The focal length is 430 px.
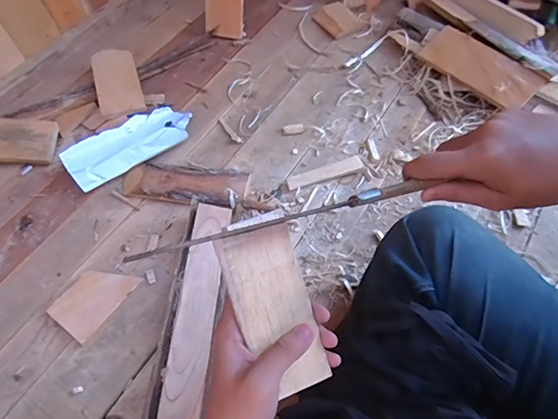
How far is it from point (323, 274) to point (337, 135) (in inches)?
12.68

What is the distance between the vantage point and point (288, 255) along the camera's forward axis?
33.9cm

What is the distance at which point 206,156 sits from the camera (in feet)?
2.89

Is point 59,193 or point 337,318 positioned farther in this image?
point 59,193

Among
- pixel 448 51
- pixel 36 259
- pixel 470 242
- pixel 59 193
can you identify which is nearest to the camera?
pixel 470 242

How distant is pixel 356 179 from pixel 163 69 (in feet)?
1.74

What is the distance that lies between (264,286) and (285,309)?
26 millimetres

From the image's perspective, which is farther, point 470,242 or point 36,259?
point 36,259

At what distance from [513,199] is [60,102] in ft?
3.02

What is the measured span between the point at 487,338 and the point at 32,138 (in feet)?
2.87

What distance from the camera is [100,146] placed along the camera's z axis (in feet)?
2.83

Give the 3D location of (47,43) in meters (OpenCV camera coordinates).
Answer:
(-0.570, -0.406, 1.037)

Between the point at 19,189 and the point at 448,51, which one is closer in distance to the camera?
the point at 19,189

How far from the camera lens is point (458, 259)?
51.8 centimetres

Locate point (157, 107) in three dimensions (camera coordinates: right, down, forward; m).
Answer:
(-0.268, -0.222, 0.937)

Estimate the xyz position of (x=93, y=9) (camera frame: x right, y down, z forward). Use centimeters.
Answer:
(-48.4, -52.0, 111.0)

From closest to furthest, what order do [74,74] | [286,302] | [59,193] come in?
[286,302] < [59,193] < [74,74]

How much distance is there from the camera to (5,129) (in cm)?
85.1

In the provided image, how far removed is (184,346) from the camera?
593 millimetres

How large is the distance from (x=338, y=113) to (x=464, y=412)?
652 millimetres

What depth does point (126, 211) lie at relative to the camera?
0.80 m

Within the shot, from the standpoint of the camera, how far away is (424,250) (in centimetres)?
53.6

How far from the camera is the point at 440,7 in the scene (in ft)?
3.48
